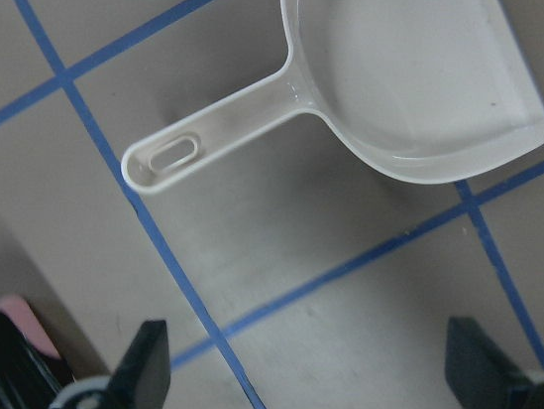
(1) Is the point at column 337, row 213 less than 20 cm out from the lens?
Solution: No
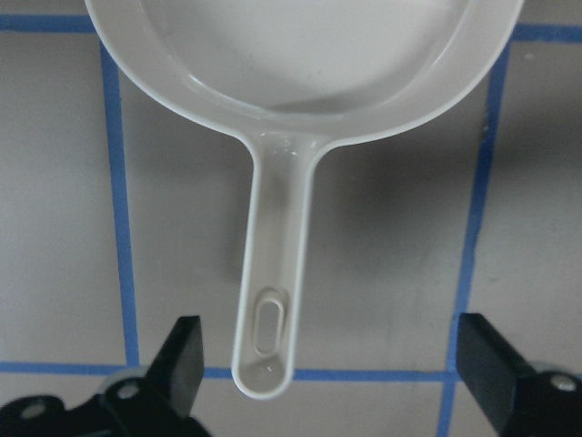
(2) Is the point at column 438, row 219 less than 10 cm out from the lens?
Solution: No
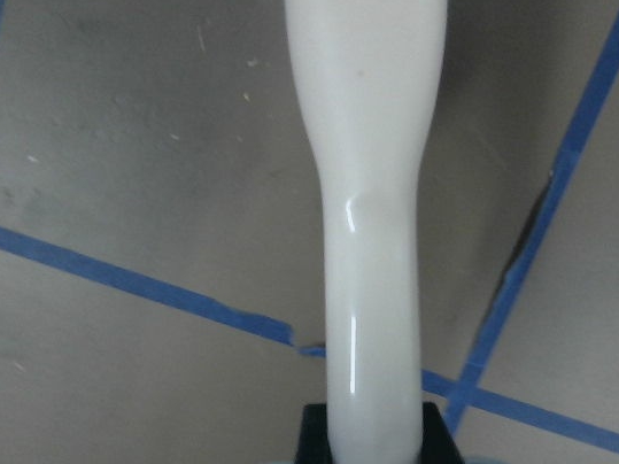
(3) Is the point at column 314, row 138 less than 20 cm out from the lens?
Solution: Yes
